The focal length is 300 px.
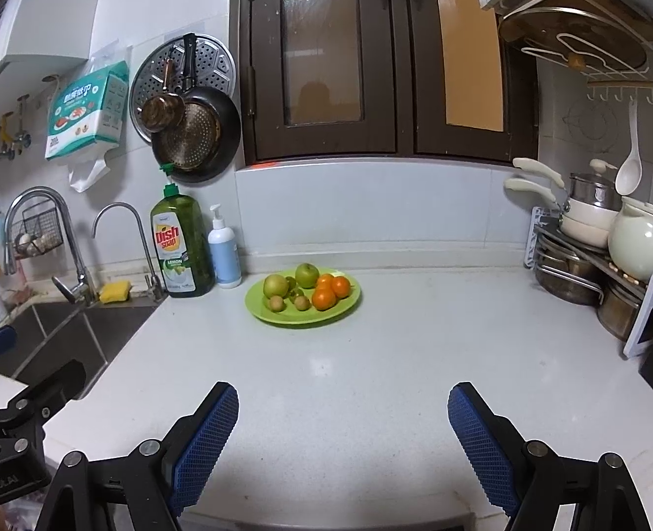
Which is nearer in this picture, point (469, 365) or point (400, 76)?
point (469, 365)

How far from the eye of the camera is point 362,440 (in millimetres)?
290

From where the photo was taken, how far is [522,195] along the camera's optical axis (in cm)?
63.5

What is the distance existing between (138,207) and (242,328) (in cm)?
47.9

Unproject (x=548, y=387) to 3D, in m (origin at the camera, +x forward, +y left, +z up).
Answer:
(0.315, -0.309, -0.162)

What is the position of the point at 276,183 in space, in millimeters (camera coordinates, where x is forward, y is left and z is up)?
(665, 112, 185)

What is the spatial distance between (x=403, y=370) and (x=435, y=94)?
628mm

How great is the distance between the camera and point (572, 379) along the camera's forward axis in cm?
31.7

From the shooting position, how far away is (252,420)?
0.324 meters

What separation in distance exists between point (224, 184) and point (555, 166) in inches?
32.15

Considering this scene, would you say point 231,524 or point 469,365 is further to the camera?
point 469,365

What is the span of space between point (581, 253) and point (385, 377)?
1.569ft

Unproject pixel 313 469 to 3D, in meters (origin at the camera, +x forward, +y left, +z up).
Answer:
(0.260, 0.016, -0.205)

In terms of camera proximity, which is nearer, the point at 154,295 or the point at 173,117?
the point at 173,117

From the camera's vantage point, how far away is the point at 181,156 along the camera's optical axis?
59.5cm

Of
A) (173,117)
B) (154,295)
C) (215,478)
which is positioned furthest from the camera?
(154,295)

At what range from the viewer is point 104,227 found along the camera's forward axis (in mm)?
713

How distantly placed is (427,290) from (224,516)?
1.760ft

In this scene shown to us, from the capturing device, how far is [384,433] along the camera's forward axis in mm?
296

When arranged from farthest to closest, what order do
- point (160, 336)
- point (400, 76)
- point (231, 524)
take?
point (400, 76) → point (160, 336) → point (231, 524)

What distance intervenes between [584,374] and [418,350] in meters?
0.282

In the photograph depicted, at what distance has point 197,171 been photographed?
627mm

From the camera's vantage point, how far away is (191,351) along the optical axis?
17.97 inches
